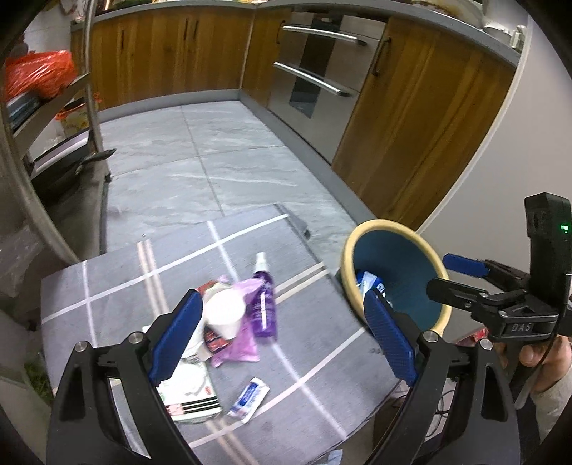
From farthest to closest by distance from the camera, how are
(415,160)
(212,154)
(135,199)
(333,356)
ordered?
1. (212,154)
2. (135,199)
3. (415,160)
4. (333,356)

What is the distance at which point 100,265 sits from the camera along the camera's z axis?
0.264 m

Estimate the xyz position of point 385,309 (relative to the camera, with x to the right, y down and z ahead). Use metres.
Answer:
(0.046, 0.034, 0.087)

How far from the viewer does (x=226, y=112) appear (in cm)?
123.5

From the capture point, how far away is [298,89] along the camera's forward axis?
0.833 m

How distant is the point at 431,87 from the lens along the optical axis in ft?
1.221

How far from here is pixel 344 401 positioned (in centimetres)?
22.5

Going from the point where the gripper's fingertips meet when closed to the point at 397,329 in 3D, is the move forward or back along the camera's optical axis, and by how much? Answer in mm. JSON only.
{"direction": "back", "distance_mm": 57}

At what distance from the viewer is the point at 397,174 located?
57.2cm

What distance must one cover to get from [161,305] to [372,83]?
0.772 metres

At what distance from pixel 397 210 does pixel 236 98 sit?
4.642ft

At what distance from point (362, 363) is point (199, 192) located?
0.710 meters

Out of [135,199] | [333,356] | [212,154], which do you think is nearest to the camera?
[333,356]

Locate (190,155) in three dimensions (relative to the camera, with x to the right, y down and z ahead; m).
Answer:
(-0.411, -0.351, 0.868)

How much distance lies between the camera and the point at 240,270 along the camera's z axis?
1.075ft

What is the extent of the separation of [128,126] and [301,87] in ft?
3.346

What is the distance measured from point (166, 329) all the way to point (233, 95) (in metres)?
1.702

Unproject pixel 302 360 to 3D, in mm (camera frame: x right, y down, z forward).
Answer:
(26, 169, 258)

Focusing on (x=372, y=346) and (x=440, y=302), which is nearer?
(x=440, y=302)

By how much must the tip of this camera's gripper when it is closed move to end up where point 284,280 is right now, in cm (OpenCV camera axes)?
(0.3, 3.6, 20.2)

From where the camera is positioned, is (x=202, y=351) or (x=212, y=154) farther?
(x=212, y=154)

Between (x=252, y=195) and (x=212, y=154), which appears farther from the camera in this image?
(x=212, y=154)

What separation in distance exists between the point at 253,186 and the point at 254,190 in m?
0.021

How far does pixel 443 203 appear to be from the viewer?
1.243 feet

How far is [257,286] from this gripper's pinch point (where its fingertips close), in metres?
0.146

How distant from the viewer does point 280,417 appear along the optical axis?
0.660ft

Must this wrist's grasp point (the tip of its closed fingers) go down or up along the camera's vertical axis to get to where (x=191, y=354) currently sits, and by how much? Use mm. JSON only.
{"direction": "down", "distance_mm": 99}
